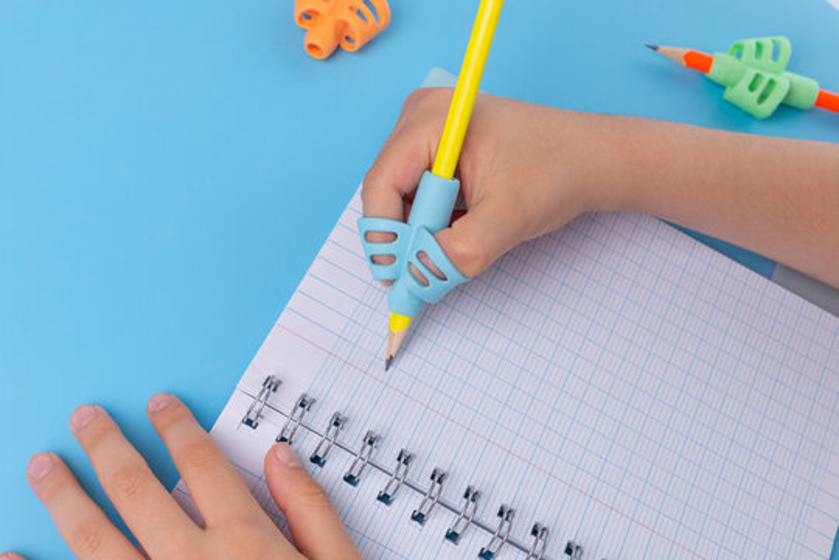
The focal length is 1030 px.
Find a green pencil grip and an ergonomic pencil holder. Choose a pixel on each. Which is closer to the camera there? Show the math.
Green pencil grip: at (762, 77), depth: about 38.6 cm
Ergonomic pencil holder: at (415, 245), depth: about 30.2 cm
Comparison: 30.2 < 38.6
Answer: ergonomic pencil holder
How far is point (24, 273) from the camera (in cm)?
32.6
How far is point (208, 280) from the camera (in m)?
0.334
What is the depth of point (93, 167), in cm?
34.3
